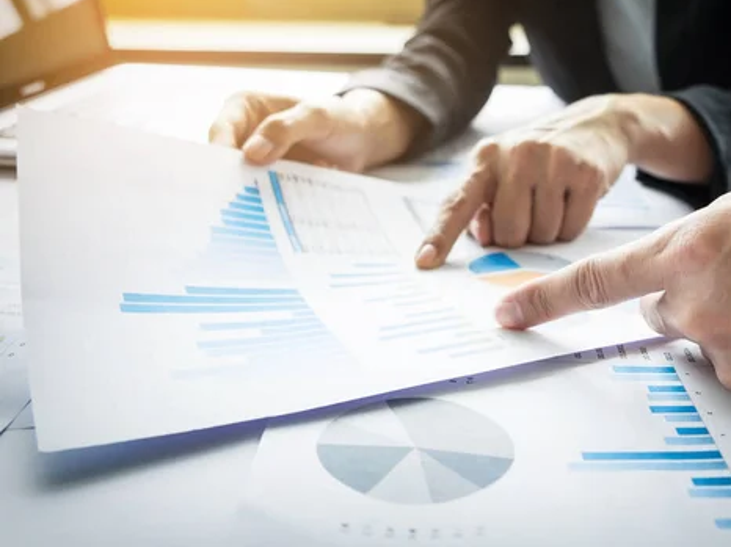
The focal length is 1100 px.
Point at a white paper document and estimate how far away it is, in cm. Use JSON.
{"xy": [240, 289], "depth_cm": 44.5}
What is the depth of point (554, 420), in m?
0.386
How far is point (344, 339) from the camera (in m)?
0.422
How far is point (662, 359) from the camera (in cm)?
43.3
